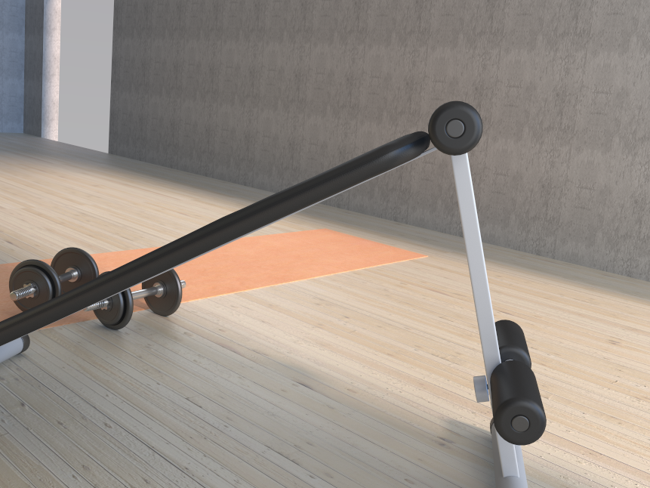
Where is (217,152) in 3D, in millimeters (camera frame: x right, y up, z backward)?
(-886, 760, -5542)

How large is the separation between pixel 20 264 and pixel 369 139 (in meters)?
2.84

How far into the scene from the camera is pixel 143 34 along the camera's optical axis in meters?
6.10

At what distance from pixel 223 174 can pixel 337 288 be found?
3.07 metres

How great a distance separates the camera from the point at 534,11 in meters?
3.61

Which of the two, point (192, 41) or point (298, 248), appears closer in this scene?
point (298, 248)

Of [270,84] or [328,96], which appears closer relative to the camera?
[328,96]

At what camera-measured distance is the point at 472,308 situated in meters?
2.58

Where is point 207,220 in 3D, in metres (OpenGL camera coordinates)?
(-0.66, 0.14, -3.81)

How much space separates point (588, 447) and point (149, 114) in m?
5.37

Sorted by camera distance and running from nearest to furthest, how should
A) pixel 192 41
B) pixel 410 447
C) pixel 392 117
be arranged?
pixel 410 447 → pixel 392 117 → pixel 192 41

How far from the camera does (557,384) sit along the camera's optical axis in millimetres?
1920

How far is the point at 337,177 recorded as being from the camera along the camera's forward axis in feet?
3.59

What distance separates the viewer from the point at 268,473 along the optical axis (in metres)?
1.33

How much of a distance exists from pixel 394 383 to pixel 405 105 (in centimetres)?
276

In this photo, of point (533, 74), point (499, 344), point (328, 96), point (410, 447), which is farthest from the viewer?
point (328, 96)

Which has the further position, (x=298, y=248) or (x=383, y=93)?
(x=383, y=93)

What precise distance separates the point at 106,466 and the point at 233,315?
959mm

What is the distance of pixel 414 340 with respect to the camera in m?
2.17

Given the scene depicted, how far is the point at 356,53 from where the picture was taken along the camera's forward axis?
4467 millimetres

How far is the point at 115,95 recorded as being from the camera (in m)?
6.51

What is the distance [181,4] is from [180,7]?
1.4 inches

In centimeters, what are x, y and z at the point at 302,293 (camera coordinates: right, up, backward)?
(-9, -19, -257)
